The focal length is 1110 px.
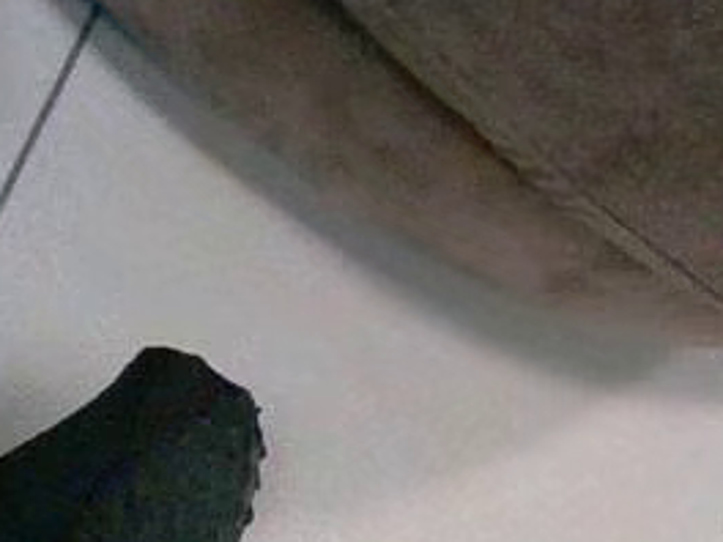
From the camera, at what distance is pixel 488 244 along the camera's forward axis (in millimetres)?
393

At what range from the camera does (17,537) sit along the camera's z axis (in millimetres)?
74

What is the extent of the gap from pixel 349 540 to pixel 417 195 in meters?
0.194

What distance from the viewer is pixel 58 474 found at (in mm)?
81

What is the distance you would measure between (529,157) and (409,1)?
54 mm

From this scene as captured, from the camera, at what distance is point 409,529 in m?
0.522

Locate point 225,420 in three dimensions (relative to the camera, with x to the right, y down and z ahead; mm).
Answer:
(-11, 13, 98)

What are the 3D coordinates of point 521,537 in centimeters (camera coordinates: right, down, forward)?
(8.3, 13.8, 55.6)

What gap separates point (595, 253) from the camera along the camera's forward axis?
346mm

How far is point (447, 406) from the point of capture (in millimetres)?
538

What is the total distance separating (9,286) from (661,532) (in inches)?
14.88

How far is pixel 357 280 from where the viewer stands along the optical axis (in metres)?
0.514

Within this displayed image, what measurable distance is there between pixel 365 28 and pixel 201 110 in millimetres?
203

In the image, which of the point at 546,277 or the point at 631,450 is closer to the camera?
the point at 546,277

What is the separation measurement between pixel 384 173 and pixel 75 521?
31.4 cm

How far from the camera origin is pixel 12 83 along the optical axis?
453 millimetres

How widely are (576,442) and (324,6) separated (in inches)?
13.52

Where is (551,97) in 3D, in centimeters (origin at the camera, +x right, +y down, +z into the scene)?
(4.5, -4.0, 25.4)

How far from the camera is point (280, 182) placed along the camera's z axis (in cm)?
49.7
